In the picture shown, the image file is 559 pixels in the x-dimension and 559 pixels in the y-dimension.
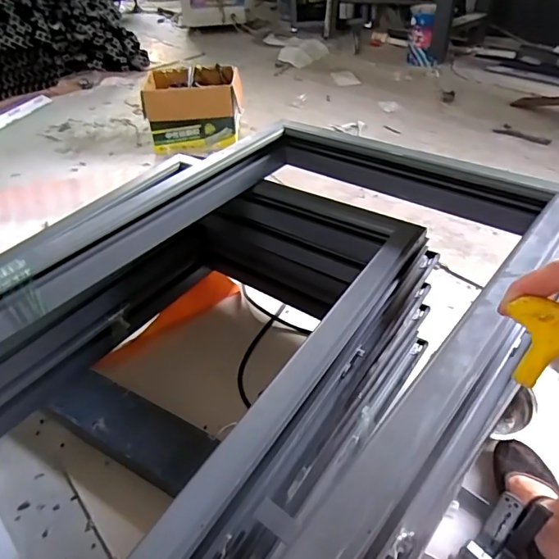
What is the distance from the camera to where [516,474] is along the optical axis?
0.726 m

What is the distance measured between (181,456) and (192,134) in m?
1.282

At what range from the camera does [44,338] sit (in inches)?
32.39

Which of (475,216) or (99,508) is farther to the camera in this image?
(99,508)

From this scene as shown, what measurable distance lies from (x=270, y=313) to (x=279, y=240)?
22.7 centimetres

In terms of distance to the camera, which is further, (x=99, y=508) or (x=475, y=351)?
(x=99, y=508)

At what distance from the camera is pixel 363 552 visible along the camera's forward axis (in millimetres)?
301

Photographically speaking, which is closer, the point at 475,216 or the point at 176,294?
the point at 475,216

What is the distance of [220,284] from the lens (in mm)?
1126

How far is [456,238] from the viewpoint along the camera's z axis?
130.1 cm

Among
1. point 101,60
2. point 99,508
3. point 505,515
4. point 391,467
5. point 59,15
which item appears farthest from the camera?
point 101,60

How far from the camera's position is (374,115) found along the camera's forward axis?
2006 millimetres

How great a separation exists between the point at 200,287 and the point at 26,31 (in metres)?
1.862

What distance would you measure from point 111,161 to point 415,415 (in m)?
1.664

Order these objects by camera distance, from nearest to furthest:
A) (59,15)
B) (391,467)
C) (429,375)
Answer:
(391,467) < (429,375) < (59,15)

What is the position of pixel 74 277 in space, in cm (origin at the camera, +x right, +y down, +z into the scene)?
(-27.9, -0.3, 63.2)

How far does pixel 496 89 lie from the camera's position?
87.48 inches

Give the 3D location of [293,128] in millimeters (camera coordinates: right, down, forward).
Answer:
(26, -276, 848)

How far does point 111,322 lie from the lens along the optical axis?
0.902m

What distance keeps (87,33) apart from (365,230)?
222.5 cm

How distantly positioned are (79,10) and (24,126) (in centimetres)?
69.3

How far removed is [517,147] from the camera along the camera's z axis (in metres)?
1.717

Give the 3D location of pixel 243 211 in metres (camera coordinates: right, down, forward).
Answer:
(-0.070, -0.132, 0.894)
